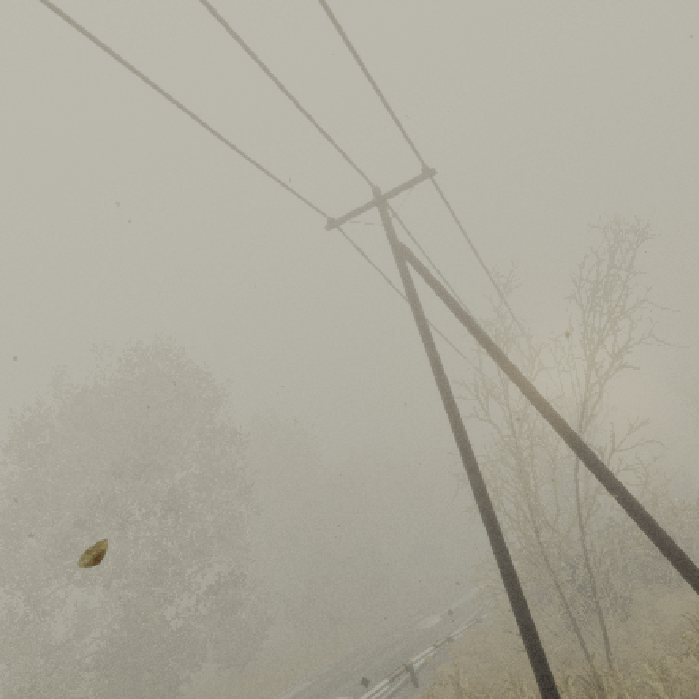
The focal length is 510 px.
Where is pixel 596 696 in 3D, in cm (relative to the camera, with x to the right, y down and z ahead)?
(472, 664, 1092)

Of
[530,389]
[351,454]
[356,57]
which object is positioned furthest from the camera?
[351,454]

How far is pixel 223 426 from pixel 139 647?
11381 mm

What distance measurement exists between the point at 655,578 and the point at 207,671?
3278 cm

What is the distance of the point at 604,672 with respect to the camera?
11.3 meters

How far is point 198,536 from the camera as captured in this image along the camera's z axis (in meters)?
28.9

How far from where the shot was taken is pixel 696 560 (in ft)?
85.1

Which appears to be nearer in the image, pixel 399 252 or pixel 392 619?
pixel 399 252

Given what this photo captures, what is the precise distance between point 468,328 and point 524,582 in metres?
8.62

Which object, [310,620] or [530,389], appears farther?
[310,620]

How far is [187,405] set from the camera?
93.7 feet

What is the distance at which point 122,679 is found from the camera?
25730 millimetres

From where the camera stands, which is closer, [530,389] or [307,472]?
[530,389]

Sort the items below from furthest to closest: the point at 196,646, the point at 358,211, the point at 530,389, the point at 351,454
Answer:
the point at 351,454 > the point at 196,646 > the point at 358,211 > the point at 530,389

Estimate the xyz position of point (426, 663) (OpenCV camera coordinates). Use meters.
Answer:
(3.09, 13.10, 23.09)
